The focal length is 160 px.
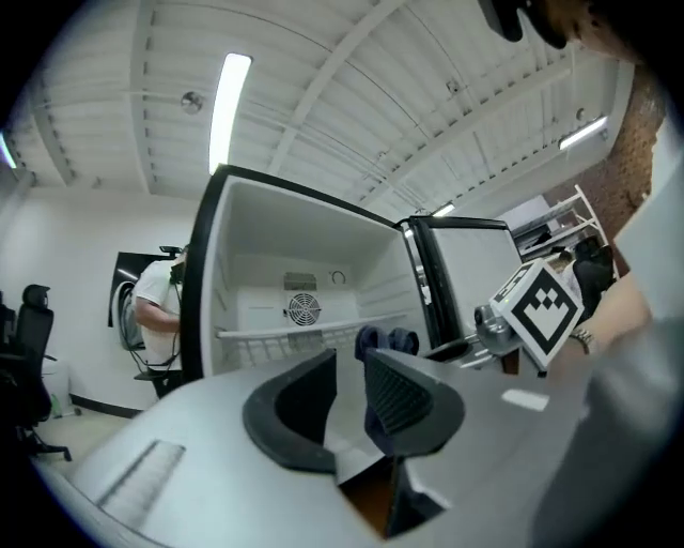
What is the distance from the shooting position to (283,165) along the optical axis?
1749 mm

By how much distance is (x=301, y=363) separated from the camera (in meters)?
0.085

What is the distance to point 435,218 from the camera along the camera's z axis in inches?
14.39

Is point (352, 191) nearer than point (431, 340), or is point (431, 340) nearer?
point (431, 340)

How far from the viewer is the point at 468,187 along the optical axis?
2407 mm

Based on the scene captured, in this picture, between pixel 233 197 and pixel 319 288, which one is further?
pixel 319 288

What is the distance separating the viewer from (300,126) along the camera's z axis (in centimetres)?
125.7

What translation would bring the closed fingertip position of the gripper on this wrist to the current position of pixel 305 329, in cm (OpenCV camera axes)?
(-6.2, 2.6, 9.9)

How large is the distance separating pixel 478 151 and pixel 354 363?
3049 mm

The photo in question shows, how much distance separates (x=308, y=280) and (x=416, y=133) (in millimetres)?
2218

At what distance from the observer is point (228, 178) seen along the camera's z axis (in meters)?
0.173

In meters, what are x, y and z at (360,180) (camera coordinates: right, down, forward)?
(0.224, -1.326, 2.187)

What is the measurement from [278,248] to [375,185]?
241.4 cm

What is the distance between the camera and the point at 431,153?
1.640m

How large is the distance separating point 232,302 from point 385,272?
14.45 inches

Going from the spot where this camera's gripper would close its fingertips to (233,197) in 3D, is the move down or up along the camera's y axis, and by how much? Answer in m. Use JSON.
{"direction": "up", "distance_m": 0.160}

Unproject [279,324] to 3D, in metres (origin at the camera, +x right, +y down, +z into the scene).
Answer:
(-0.152, 0.124, 0.347)

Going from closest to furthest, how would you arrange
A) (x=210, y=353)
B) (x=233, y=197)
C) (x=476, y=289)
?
(x=210, y=353)
(x=233, y=197)
(x=476, y=289)

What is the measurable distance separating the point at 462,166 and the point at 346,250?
2.847 m

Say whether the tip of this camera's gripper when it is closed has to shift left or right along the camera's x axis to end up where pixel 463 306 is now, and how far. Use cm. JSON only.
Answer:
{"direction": "right", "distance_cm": 25.5}

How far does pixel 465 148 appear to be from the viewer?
163.3 cm

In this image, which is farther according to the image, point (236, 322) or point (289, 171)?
point (289, 171)

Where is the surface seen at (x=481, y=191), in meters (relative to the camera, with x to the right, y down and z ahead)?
(2.545, -1.494, 2.319)

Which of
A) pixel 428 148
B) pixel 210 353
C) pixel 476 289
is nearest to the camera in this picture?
pixel 210 353

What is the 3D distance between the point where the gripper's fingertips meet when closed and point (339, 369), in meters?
0.349

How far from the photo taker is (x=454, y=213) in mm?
2838

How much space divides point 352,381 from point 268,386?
1.392ft
